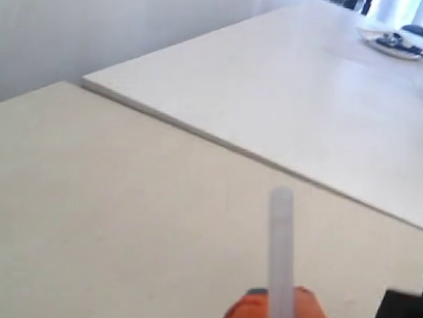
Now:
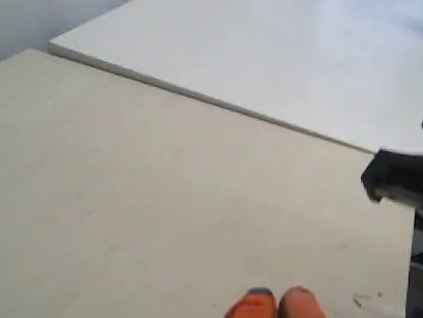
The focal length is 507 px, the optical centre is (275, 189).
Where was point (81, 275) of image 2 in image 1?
[87, 300]
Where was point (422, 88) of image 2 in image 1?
out of view
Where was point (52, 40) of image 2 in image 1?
[86, 76]
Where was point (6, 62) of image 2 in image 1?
[40, 91]
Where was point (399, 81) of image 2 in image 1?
[414, 147]
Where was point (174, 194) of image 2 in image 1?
[187, 231]
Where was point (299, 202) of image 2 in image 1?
[309, 252]
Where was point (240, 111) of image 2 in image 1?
[258, 159]
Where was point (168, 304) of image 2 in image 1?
out of view
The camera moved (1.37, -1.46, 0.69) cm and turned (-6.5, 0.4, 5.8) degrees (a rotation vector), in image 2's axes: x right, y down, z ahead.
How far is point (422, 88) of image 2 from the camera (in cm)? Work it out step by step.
Match in image 1: out of view, so can't triangulate
Depth ≈ 105.2 cm
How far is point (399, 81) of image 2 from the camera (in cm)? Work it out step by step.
Match in image 1: (414, 147)
Lens distortion: small
Corrected for the turn = (414, 147) rotated by (6.5, -0.4, -5.8) degrees = (405, 75)
Disparity in x = 405 − 399 = 6 px, too small to triangulate
Depth ≈ 105.9 cm
